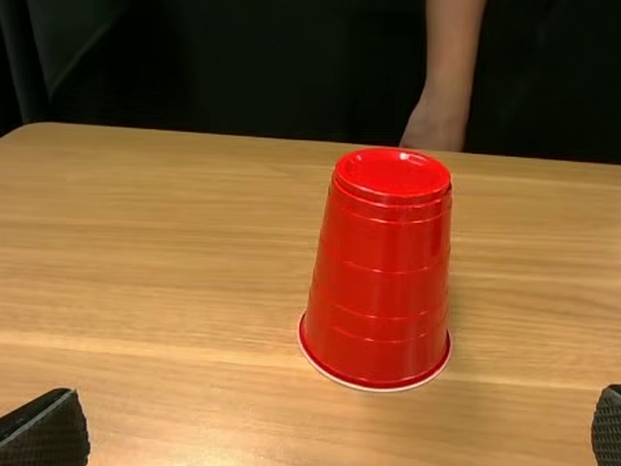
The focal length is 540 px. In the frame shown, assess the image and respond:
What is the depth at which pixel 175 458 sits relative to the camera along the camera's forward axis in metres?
0.257

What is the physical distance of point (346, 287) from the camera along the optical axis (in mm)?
280

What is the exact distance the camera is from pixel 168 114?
713mm

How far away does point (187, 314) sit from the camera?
0.349 m

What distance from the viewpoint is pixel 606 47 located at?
0.577 metres

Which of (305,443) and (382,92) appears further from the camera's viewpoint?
(382,92)

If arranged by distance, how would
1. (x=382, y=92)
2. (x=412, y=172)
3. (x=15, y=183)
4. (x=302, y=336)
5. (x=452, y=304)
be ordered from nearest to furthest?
(x=412, y=172), (x=302, y=336), (x=452, y=304), (x=15, y=183), (x=382, y=92)

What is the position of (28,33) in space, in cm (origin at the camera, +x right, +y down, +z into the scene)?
(-35.4, -25.0, 68.6)

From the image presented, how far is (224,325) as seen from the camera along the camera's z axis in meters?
0.340

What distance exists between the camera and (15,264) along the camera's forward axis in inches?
15.36

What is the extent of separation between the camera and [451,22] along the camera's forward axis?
604 millimetres

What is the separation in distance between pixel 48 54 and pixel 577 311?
2.188 ft

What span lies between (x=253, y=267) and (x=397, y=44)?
1.257ft

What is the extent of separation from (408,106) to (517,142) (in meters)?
0.141

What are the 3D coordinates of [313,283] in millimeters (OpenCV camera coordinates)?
(2, 29, 308)

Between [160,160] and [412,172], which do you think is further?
[160,160]

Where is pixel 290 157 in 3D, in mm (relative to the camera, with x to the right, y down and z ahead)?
(-21, -80, 576)

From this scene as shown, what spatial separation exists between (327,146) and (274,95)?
0.428 feet

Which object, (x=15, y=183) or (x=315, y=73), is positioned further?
(x=315, y=73)

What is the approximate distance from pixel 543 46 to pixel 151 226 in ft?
1.536

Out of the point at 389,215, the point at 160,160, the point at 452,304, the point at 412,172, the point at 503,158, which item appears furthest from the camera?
the point at 503,158

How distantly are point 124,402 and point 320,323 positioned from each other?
4.41 inches

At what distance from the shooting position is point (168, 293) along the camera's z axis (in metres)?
0.367
